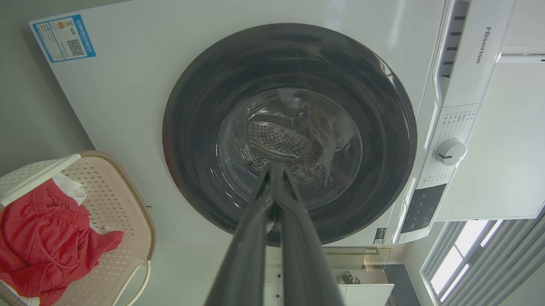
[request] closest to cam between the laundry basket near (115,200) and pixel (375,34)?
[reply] pixel (375,34)
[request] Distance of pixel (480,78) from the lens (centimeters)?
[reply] 36.3 centimeters
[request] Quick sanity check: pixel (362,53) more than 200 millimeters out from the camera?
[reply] yes
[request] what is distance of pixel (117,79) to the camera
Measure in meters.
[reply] 0.388 meters
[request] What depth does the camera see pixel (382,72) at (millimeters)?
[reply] 323 millimeters
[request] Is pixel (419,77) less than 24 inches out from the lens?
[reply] yes
